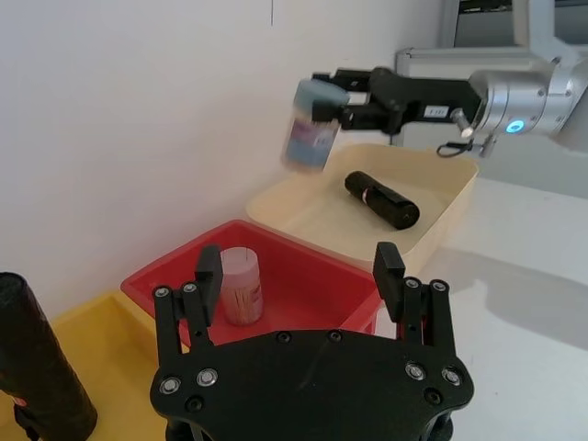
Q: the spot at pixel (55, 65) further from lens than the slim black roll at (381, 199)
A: nope
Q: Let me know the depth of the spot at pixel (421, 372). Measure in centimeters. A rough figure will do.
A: Approximately 11 cm.
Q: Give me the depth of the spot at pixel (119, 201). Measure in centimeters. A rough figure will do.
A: It's about 42 cm away.
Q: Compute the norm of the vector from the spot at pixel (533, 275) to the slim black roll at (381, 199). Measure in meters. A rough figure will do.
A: It comes to 0.25 m.
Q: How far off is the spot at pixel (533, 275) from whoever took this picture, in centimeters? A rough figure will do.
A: Close to 52 cm.
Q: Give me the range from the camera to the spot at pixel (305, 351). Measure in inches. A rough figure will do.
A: Roughly 5 in.
